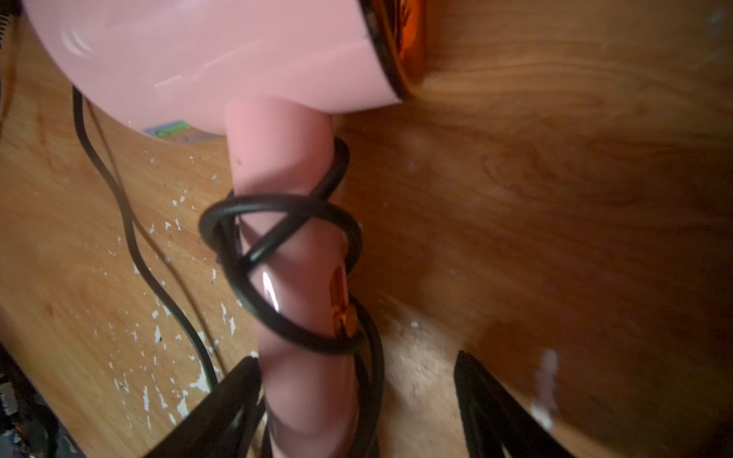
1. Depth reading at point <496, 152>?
94 millimetres.
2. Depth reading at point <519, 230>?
93 millimetres.
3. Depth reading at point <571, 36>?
82 millimetres.
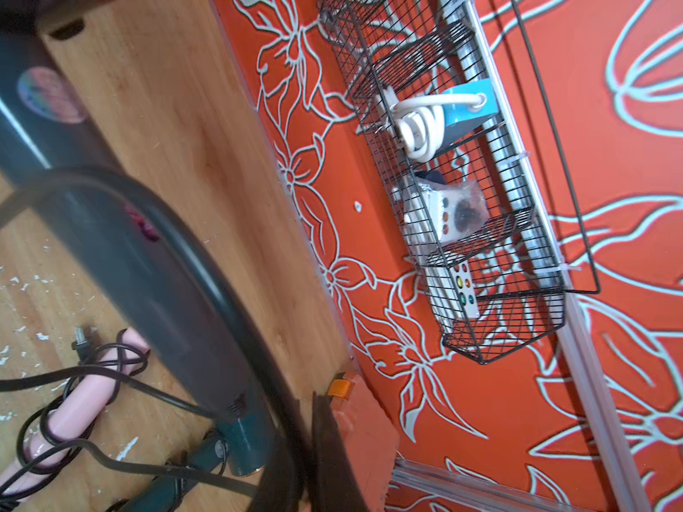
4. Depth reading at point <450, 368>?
550 millimetres.
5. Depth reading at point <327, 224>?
590 millimetres.
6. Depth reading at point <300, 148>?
544 millimetres.
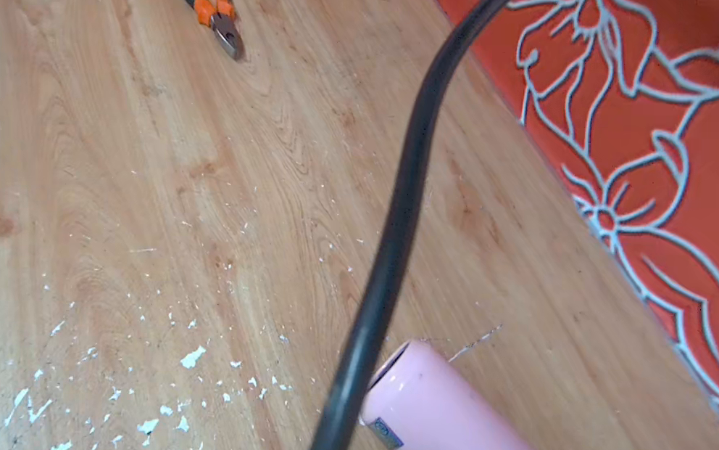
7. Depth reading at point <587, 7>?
610 millimetres.
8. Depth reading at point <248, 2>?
589 millimetres.
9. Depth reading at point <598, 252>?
603 millimetres.
